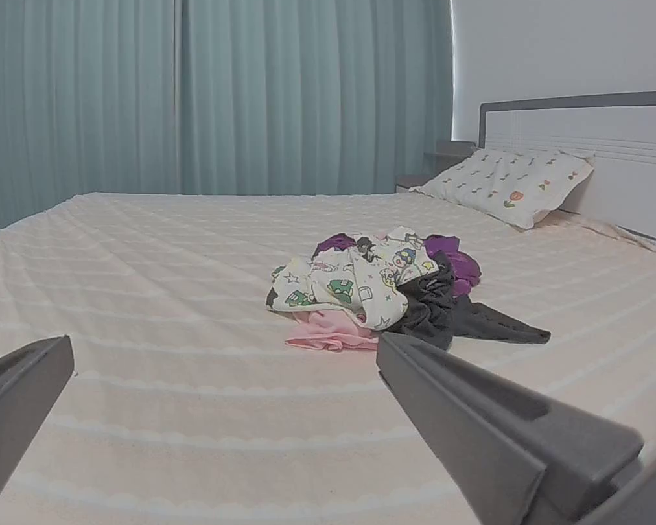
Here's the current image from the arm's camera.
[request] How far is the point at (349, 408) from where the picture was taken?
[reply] It's 0.386 m away.
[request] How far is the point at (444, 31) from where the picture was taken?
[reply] It's 1.753 m away.
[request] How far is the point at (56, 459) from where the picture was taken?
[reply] It's 0.230 m away.
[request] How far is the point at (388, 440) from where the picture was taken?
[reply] It's 0.347 m away.
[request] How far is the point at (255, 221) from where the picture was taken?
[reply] It's 1.075 m away.
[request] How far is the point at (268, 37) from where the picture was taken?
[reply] It's 1.515 m away.
